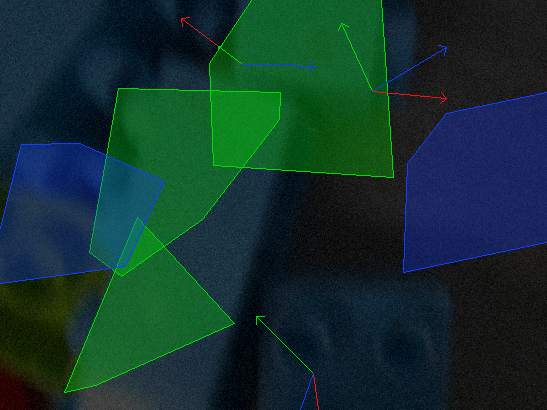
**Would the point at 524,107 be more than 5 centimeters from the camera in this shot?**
Yep

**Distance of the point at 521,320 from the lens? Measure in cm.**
I'd estimate 8.7 centimeters.

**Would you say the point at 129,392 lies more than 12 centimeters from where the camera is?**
Nope

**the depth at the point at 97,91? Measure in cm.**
Depth: 7.6 centimeters.

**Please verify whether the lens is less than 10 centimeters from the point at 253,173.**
Yep

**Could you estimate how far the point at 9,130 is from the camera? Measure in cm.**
I'd say 7.4 centimeters.

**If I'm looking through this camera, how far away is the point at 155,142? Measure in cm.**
7.0 centimeters or so.

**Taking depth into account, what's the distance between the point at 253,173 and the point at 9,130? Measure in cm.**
About 3.5 centimeters apart.

